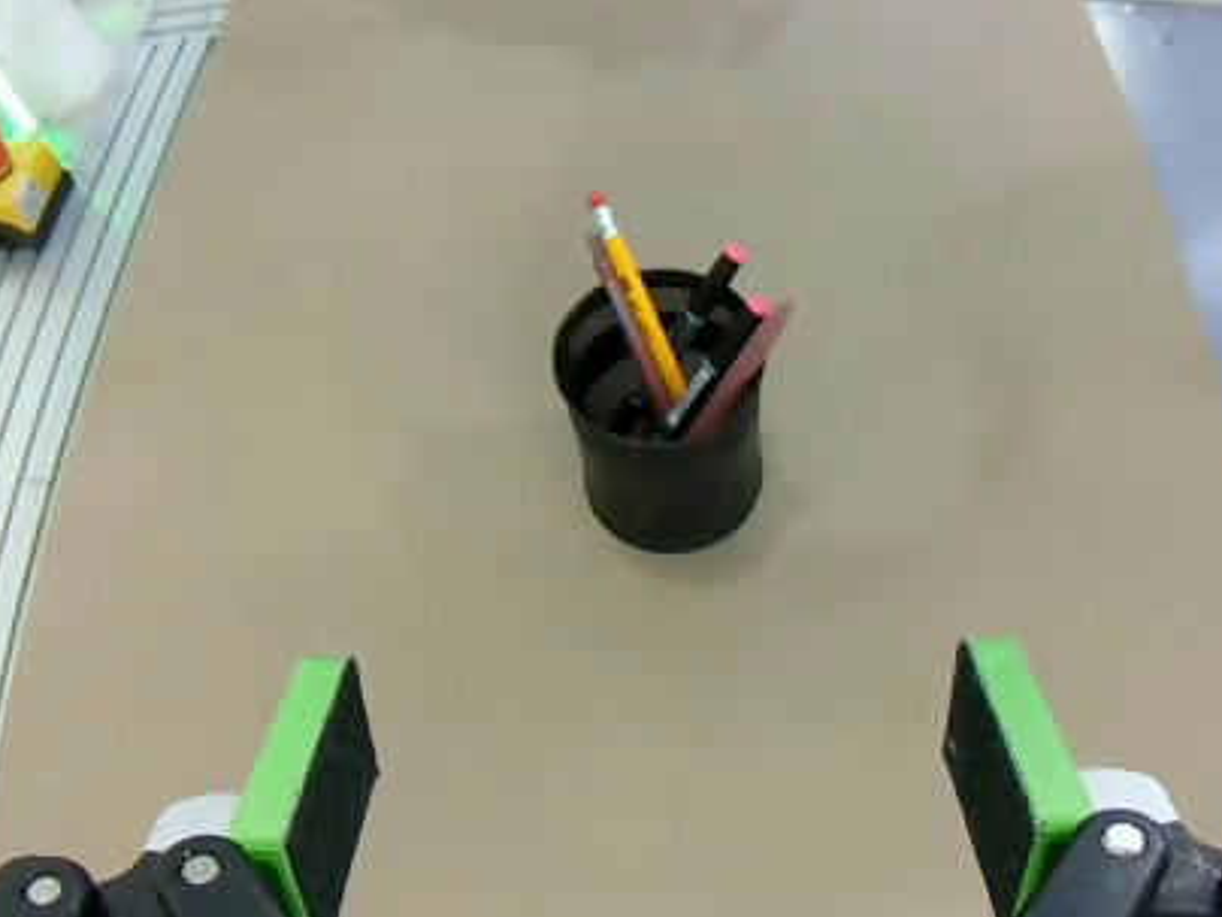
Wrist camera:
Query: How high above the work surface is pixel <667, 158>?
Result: around 0.0 centimeters
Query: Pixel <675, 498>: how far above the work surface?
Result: around 5.0 centimeters
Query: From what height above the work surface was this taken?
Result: around 44.7 centimeters
